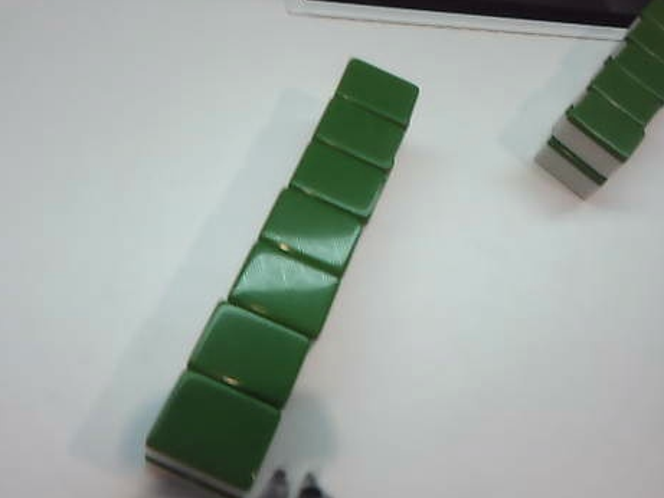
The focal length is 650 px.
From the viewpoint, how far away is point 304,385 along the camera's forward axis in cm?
32.0

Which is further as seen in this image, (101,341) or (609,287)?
(609,287)

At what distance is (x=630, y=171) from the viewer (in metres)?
0.443

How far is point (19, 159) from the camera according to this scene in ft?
1.112

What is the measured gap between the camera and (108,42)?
1.269 ft

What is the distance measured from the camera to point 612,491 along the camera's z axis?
332 mm

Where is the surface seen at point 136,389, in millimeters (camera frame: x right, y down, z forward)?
(-88, 63, 300)

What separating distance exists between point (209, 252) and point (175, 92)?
105 millimetres

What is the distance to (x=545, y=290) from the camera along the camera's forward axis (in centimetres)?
38.0

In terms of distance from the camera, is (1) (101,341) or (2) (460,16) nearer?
(1) (101,341)

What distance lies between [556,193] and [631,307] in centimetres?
8.4

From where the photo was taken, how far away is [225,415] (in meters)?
0.261

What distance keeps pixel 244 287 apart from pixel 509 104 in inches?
10.01

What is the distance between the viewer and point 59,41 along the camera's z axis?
0.379 metres

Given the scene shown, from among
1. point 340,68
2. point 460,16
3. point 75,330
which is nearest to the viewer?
point 75,330

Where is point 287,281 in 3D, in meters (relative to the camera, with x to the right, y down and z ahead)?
(-0.020, 0.014, 0.293)

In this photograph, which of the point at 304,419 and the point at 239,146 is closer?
the point at 304,419

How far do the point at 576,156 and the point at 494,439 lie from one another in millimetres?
186

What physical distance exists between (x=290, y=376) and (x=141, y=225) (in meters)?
0.122

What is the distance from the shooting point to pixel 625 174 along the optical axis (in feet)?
1.450

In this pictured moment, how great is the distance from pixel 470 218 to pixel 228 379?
191mm

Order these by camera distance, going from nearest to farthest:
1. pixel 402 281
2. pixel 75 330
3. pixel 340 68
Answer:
pixel 75 330 → pixel 402 281 → pixel 340 68

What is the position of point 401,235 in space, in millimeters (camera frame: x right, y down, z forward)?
(40, -8, 374)
